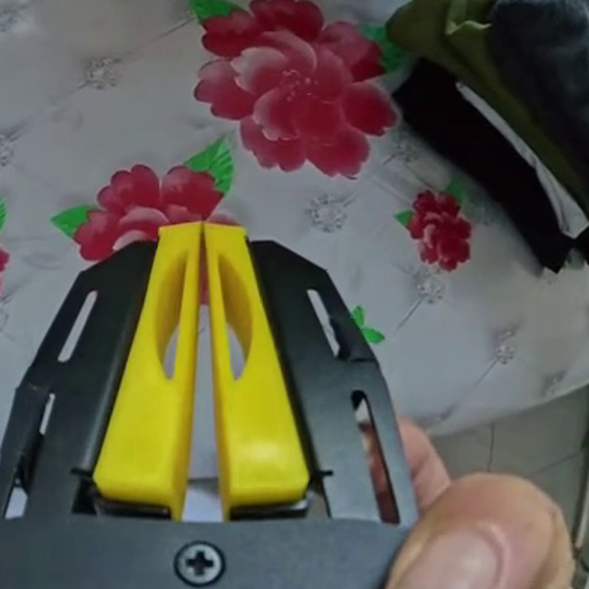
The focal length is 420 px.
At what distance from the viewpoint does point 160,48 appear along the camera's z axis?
1.124ft

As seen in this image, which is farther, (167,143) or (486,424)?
(486,424)

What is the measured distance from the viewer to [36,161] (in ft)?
0.98

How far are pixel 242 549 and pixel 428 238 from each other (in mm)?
414

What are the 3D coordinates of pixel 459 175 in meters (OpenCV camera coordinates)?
(0.189, -0.126, 0.453)

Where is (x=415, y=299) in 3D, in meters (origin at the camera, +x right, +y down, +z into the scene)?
(0.119, 0.007, 0.416)

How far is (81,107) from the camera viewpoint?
0.31 m

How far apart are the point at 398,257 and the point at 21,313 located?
34.4 cm

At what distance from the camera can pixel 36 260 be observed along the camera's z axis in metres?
0.30

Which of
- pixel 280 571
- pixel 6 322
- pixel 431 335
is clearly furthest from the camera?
pixel 431 335

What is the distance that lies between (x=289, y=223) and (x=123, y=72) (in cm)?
20.8

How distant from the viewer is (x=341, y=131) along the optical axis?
40.2cm

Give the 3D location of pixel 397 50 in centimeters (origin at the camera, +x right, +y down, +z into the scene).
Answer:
(13.3, -27.4, 44.0)

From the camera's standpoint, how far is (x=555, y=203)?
0.46 m

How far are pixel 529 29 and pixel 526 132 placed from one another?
12.1cm

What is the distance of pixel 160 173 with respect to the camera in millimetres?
337

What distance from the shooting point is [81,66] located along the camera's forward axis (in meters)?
0.32

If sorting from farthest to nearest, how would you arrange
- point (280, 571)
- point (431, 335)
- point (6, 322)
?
point (431, 335), point (6, 322), point (280, 571)

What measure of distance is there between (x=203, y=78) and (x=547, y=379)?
529 mm

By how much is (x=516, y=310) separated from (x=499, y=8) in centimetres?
31.5

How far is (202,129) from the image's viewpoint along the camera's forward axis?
35.2 centimetres

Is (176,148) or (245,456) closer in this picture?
(245,456)

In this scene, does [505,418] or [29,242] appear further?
[505,418]
